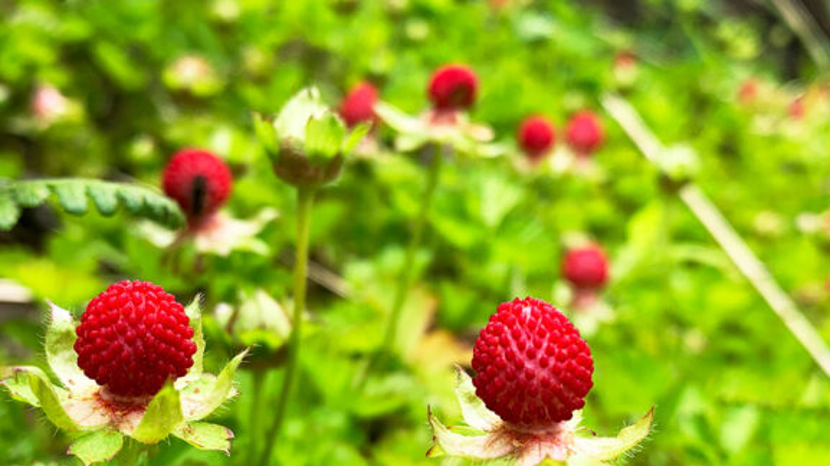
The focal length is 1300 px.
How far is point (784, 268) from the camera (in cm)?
28.1
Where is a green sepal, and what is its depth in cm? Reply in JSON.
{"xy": [64, 350], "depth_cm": 12.0}
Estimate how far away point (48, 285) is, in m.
0.19
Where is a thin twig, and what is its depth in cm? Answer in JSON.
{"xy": [737, 250], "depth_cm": 27.4}
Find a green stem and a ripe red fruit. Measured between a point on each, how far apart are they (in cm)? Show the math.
Green stem: pixel (295, 312), depth ≈ 14.6 cm
Ripe red fruit: pixel (531, 364), depth ≈ 12.0 cm
Offset in the image plane ≈ 2.5 cm
Depth offset = 14.6 − 12.0 = 2.6 cm
Total distance = √(offset in the image plane² + depth offset²) = √(2.5² + 2.6²) = 3.6 cm
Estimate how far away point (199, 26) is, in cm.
29.9
